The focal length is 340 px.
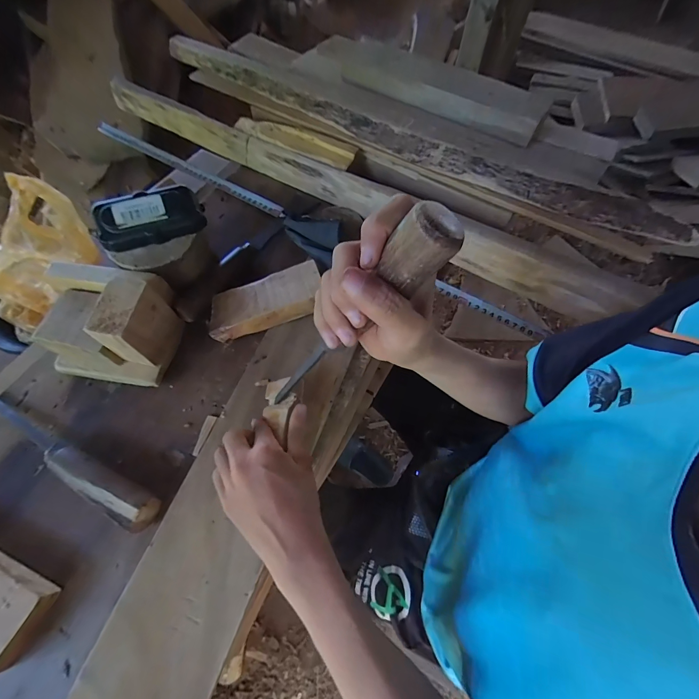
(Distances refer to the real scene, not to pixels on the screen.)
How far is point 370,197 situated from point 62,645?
559 mm

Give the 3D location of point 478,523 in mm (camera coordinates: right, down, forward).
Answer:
(119, 161, 313)

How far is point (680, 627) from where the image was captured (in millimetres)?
137

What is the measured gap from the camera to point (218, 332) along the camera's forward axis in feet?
1.241

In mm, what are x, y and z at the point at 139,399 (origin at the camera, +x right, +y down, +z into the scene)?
(-232, 55, 374)

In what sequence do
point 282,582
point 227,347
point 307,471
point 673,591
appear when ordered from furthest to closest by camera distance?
point 227,347 > point 307,471 > point 282,582 > point 673,591

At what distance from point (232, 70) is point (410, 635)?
2.889 ft

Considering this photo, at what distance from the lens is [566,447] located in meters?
0.239

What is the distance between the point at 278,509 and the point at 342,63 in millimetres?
671

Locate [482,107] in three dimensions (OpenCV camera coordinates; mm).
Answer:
(189, -343, 479)

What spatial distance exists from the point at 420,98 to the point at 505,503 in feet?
1.851

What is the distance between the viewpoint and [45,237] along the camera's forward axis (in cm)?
41.9

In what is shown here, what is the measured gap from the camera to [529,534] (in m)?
0.235

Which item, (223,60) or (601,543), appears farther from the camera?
(223,60)

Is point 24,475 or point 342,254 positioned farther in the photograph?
point 24,475

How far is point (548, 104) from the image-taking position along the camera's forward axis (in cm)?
47.1

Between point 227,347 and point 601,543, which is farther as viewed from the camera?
point 227,347

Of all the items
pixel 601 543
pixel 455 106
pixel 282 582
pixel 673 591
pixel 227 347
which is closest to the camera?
pixel 673 591

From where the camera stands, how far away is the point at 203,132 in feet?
1.774

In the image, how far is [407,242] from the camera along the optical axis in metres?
0.156

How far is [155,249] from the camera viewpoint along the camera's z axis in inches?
14.96

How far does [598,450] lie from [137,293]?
39.8 centimetres

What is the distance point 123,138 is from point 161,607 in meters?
0.695
